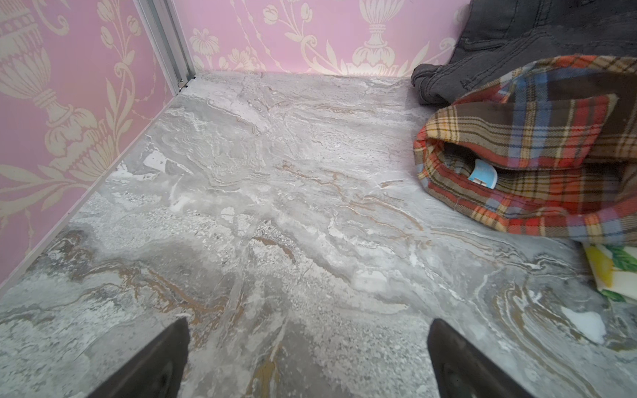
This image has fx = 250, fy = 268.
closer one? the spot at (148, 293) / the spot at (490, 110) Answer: The spot at (148, 293) is closer.
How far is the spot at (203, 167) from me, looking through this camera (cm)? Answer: Looks like 24.2 centimetres.
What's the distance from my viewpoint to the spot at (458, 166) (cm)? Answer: About 22.9 centimetres.
